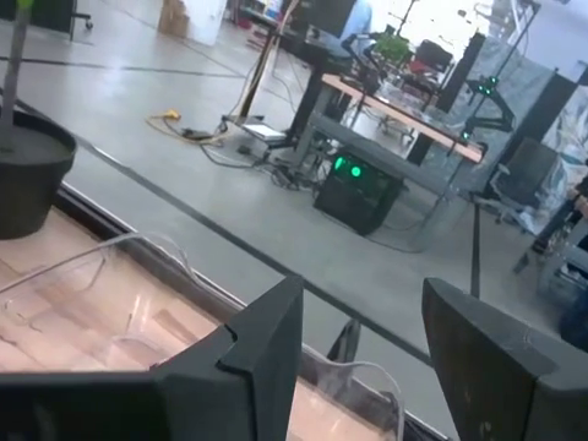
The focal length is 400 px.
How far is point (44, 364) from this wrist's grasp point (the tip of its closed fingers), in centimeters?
32.3

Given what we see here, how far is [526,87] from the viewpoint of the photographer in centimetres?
329.9

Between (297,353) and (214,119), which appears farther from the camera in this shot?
(214,119)

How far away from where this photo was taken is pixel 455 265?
2.982 m

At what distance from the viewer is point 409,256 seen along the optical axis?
279.9 centimetres

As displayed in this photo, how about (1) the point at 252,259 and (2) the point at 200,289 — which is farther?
(1) the point at 252,259

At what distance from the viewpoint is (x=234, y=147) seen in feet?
10.799

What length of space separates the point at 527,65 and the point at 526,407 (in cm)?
400.3

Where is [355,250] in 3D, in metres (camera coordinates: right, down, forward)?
(0.407, 0.196, 2.578)

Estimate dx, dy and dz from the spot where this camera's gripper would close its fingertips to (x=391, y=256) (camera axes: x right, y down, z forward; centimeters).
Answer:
(65.0, 22.9, 257.9)

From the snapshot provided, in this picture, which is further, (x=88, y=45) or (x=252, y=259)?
(x=88, y=45)

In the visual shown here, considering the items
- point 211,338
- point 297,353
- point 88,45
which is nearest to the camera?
point 211,338

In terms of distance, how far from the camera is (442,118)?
2.995 metres

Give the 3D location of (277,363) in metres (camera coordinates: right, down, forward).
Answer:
(-0.003, 0.027, 0.075)

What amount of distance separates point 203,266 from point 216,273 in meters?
0.067

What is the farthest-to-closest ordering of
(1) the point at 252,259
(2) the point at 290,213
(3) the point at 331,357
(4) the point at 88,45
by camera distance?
(4) the point at 88,45 > (2) the point at 290,213 > (1) the point at 252,259 > (3) the point at 331,357

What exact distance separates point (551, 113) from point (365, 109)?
1.725m

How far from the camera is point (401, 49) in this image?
297.5 cm

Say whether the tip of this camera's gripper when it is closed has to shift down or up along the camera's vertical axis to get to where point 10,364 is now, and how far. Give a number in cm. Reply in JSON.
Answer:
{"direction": "down", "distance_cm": 9.0}

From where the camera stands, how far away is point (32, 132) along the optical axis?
0.454 meters

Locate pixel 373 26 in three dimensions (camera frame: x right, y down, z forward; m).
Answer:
(0.621, -1.521, 3.080)

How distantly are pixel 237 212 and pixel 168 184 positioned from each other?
1.393 feet

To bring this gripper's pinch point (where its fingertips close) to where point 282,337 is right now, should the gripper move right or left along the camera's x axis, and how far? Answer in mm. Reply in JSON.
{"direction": "left", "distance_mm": 22}

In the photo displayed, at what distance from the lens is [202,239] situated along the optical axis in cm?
205.1

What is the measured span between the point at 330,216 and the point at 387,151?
2.017ft

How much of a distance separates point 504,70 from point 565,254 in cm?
167.3

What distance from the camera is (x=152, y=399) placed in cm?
3.6
